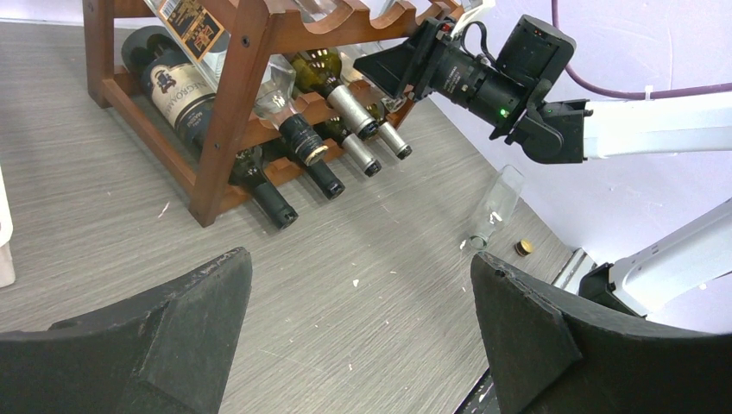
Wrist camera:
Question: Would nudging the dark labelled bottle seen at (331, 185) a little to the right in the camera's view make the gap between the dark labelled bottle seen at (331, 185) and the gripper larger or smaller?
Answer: Smaller.

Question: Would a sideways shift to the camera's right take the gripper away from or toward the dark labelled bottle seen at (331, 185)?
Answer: Away from.

